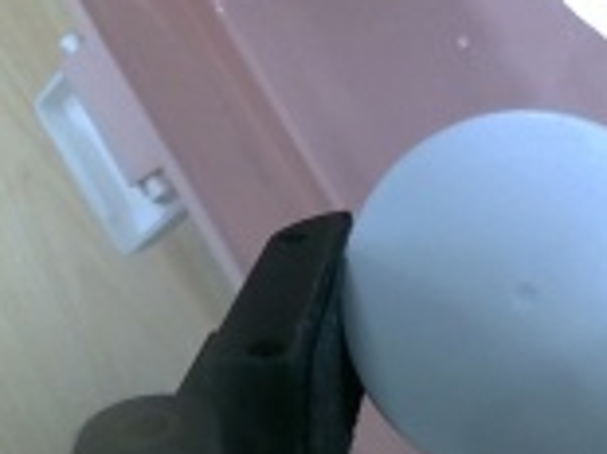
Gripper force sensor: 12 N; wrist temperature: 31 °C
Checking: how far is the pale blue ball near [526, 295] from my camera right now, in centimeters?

Approximately 9 centimetres

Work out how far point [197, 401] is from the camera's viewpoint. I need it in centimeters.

Approximately 8 centimetres

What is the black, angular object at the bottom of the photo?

It looks like a finger of the robot's or hand-held gripper.

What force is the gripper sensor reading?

12 N

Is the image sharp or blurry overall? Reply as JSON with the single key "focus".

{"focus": "blurry"}

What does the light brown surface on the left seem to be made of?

Wood or a wood-look laminate

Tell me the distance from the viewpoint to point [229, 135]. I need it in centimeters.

Approximately 25 centimetres

